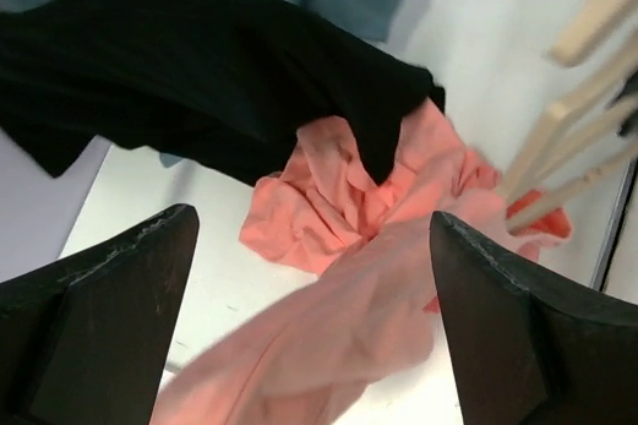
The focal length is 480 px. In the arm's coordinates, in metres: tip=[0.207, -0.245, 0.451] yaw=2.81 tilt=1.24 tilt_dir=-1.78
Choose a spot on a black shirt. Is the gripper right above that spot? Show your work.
Black shirt: pixel (205, 72)
Going straight down, the gripper lands at: (452, 303)
Error right in the image ≈ -0.160 m
Error up in the image ≈ 0.170 m
Image right, in the arm's axes = (cos(yaw), sin(yaw)) = (cos(2.81), sin(2.81)) = (-0.946, 0.326)
Image up, in the arm's axes = (-sin(yaw), cos(yaw)) = (-0.326, -0.946)
Move = error right × image right + error up × image up = -0.160 × (-0.946, 0.326) + 0.170 × (-0.326, -0.946) = (0.096, -0.213) m
New position = tip + move = (0.207, -0.245) + (0.096, -0.213) = (0.303, -0.458) m
Distance to move = √(0.096² + (-0.213)²) = 0.234 m
Lined up (within 0.02 m)? 0.234 ≥ 0.02, so no
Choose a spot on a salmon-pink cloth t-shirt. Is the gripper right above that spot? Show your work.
Salmon-pink cloth t-shirt: pixel (352, 235)
Going straight down, the gripper lands at: (452, 303)
Error right in the image ≈ -0.104 m
Error up in the image ≈ 0.073 m
Image right, in the arm's axes = (cos(yaw), sin(yaw)) = (cos(2.81), sin(2.81)) = (-0.946, 0.326)
Image up, in the arm's axes = (-sin(yaw), cos(yaw)) = (-0.326, -0.946)
Move = error right × image right + error up × image up = -0.104 × (-0.946, 0.326) + 0.073 × (-0.326, -0.946) = (0.075, -0.103) m
New position = tip + move = (0.207, -0.245) + (0.075, -0.103) = (0.282, -0.348) m
Distance to move = √(0.075² + (-0.103)²) = 0.127 m
Lined up (within 0.02 m)? 0.127 ≥ 0.02, so no
